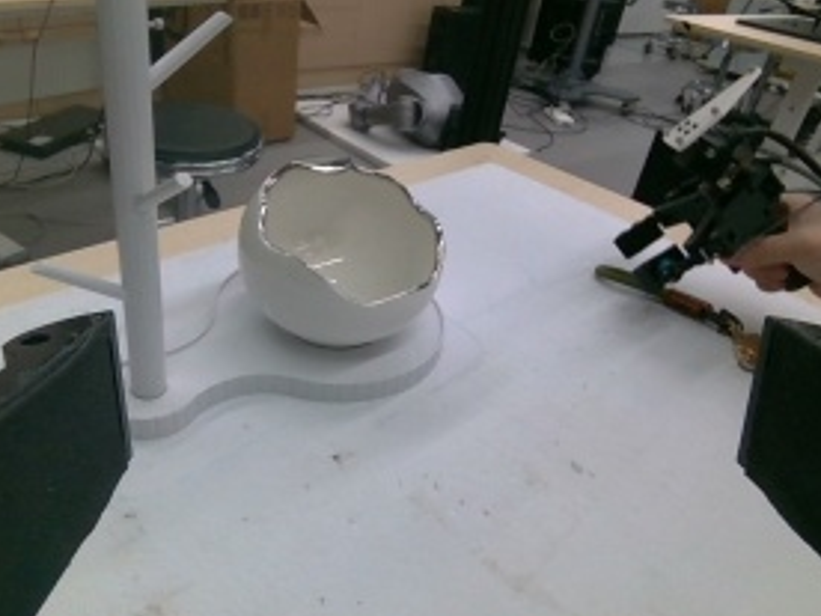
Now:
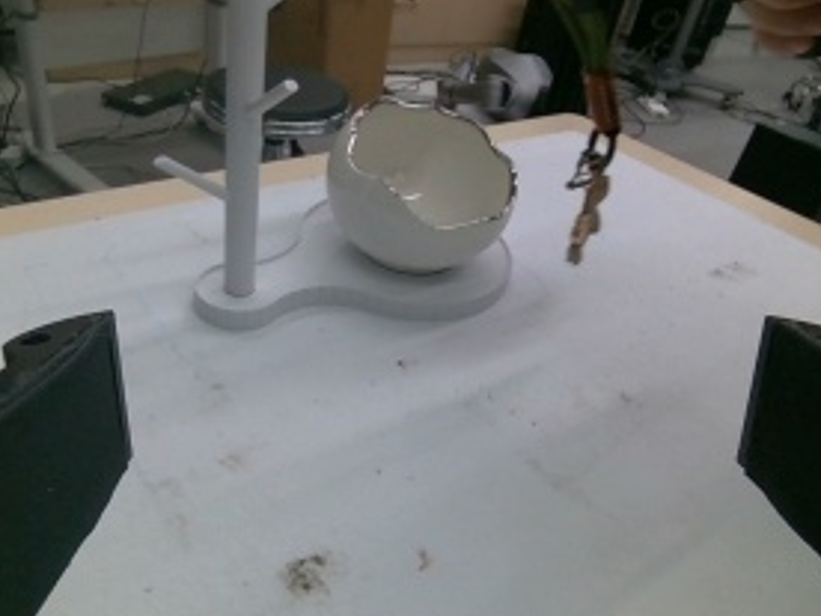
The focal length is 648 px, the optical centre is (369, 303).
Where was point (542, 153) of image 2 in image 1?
[463, 192]
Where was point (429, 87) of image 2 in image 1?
[341, 111]
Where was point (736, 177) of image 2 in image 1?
[639, 191]
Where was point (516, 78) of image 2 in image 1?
[426, 98]
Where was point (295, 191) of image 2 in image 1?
[207, 259]
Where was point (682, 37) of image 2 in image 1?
[580, 48]
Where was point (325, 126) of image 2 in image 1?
[237, 164]
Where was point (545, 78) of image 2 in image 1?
[456, 97]
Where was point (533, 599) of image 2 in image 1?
out of view
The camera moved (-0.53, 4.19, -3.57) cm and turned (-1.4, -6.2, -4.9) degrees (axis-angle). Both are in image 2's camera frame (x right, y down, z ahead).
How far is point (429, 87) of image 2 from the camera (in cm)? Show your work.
Same point in image 1: (341, 111)
Lens distortion: small
Corrected for the turn = (341, 111) rotated by (1.4, 6.2, 4.9) degrees = (429, 94)
Parallax in y = 94 - 87 = 7 px, too small to triangulate
Depth ≈ 291.3 cm
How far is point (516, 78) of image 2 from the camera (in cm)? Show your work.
Same point in image 1: (426, 98)
Lens distortion: small
Corrected for the turn = (426, 98) rotated by (1.4, 6.2, 4.9) degrees = (517, 86)
Parallax in y = 86 - 78 = 8 px, too small to triangulate
Depth ≈ 243.3 cm
